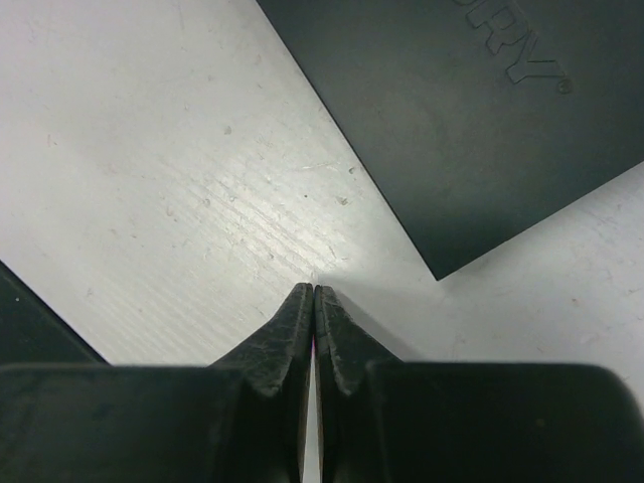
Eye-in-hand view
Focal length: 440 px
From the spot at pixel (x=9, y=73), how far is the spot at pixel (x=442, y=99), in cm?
18.4cm.
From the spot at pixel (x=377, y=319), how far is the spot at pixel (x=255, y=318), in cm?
4.5cm.
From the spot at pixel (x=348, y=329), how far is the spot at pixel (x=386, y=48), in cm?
7.6cm.
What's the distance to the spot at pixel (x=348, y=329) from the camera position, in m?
0.101m.
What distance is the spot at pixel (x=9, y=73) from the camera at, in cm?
18.6cm.
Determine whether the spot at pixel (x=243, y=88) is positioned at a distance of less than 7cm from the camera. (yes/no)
No.
